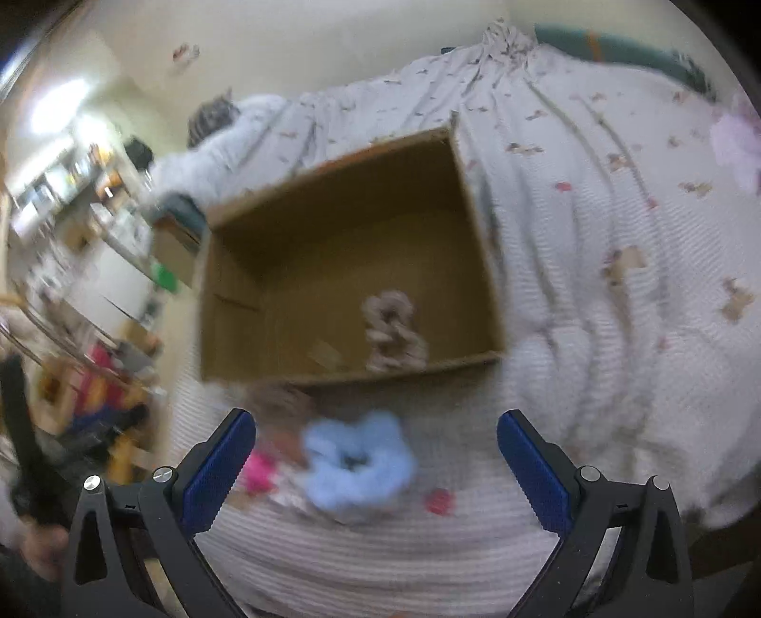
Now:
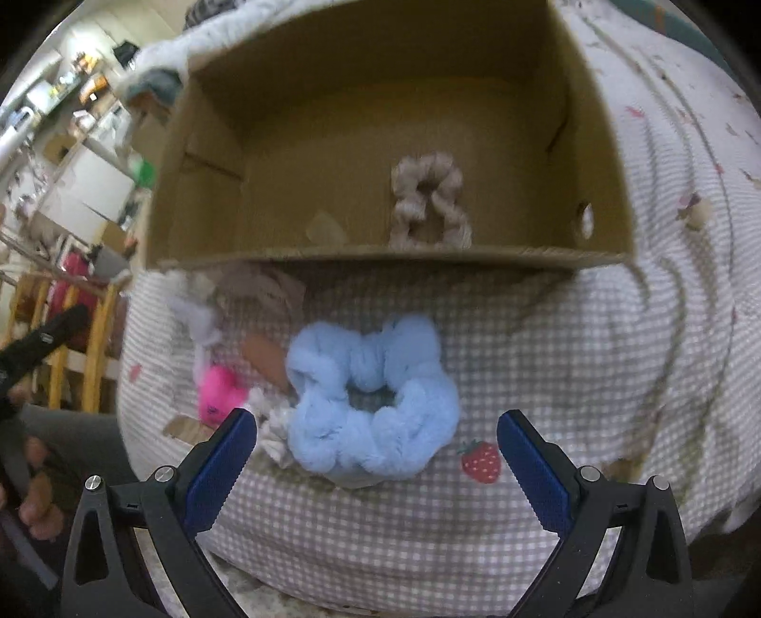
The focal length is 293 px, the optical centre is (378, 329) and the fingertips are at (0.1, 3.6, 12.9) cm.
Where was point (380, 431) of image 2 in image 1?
[362, 482]
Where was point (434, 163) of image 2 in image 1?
[391, 298]
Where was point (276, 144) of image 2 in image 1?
[283, 285]
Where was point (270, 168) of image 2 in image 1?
[281, 305]
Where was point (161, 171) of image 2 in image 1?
[201, 309]
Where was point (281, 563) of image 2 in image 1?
[305, 589]
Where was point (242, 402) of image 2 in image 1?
[274, 474]
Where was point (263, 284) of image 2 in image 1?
[284, 395]
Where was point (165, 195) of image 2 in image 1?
[206, 330]
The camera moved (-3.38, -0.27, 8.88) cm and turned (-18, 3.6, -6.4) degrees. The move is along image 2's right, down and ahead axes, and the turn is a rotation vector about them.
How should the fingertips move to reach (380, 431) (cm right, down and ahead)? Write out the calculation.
In image 1: (362, 482)
Lens distortion: too large to triangulate
Depth by eye ≈ 12.0 cm
Right of the camera ≈ 0.1 cm
Down from the camera ≈ 4.4 cm
From the fingertips = (right, down, depth) - fingertips = (0.1, 4.4, 12.0) - (0.1, 3.6, 12.9) = (0.0, 0.8, -0.9) cm
Between the fingers? yes
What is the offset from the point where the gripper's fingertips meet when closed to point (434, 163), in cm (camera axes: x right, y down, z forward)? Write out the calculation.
In image 1: (391, 298)
Lens distortion: too large to triangulate
Depth by eye ≈ 17.7 cm
Right of the camera ≈ 3.9 cm
Down from the camera ≈ -11.5 cm
From the fingertips = (right, down, depth) - fingertips = (3.9, -11.5, 17.7) - (0.1, 3.6, 12.9) = (3.8, -15.1, 4.8) cm
Between the fingers? no
